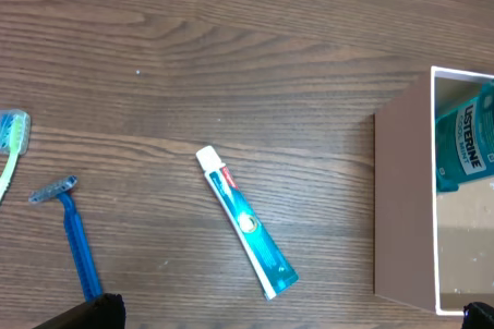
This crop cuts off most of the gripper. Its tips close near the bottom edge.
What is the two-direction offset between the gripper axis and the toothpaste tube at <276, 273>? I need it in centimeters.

Left by 1.3 centimeters, down by 13.3 centimeters

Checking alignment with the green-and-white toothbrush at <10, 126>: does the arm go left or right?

Left

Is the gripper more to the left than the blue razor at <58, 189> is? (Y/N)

N

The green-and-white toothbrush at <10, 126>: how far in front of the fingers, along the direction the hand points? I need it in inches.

8.1 inches

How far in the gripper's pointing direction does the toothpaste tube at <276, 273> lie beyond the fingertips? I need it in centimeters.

17.9 centimeters

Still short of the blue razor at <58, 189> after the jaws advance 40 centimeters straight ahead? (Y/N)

N

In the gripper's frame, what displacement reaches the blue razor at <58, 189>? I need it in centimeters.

Left by 18.6 centimeters, down by 5.1 centimeters, forward by 18.1 centimeters

